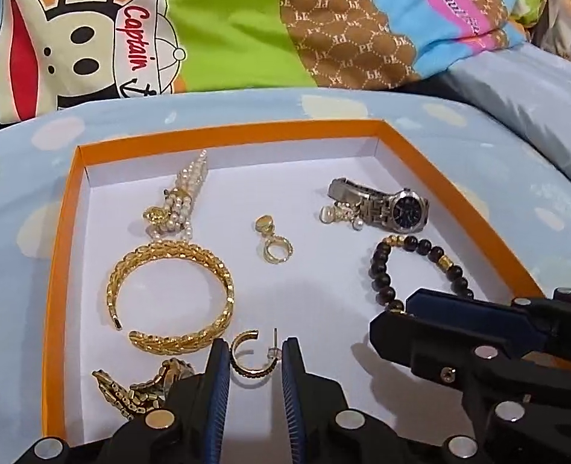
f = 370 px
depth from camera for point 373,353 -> 0.151 m from the camera.
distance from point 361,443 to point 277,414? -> Roughly 0.067 m in a straight line.
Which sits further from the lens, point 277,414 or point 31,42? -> My answer is point 31,42.
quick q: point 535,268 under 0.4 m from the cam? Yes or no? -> yes
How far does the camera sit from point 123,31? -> It's roughly 0.329 m from the lens.
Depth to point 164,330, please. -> The camera is 0.146 m from point 164,330.
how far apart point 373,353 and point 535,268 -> roughly 0.142 m
